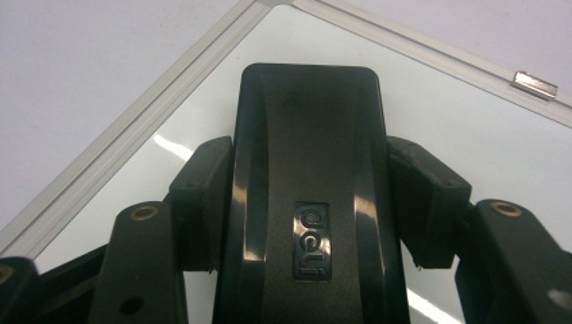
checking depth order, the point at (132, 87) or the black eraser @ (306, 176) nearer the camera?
It's the black eraser @ (306, 176).

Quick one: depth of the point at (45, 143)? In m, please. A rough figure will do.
The depth is 0.13m.

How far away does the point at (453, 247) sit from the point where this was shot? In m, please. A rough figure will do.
It's about 0.07m away.

